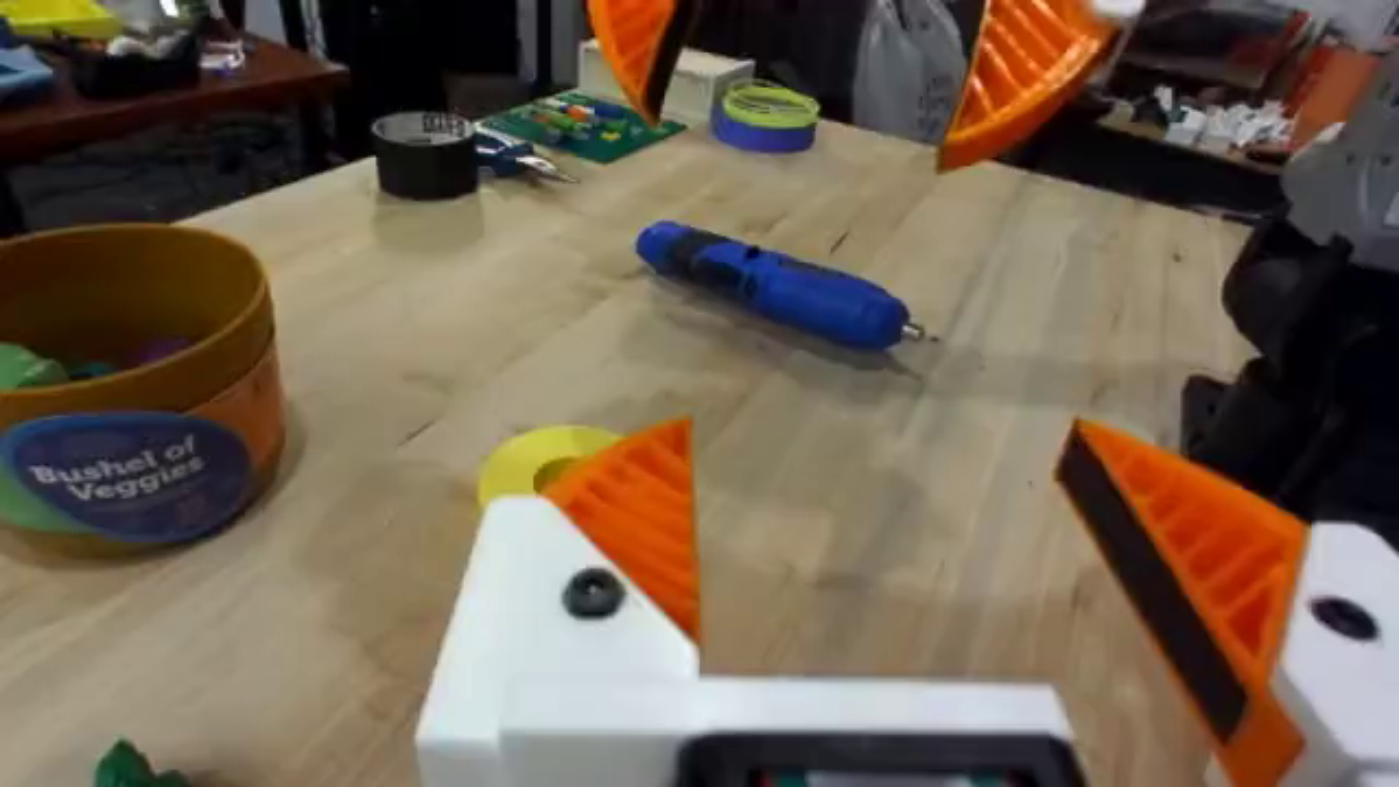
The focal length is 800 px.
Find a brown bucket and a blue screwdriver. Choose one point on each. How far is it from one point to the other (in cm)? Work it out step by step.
Brown bucket: at (132, 381), depth ≈ 29.2 cm
Blue screwdriver: at (770, 287), depth ≈ 54.6 cm
Difference in the image plane ≈ 26.8 cm
Depth difference = 54.6 - 29.2 = 25.4 cm
Total distance = sqrt(difference in the image plane^2 + depth difference^2) = sqrt(26.8^2 + 25.4^2) = 36.9 cm
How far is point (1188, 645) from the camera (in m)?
0.18
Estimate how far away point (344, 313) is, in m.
0.52
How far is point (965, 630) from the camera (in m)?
0.36
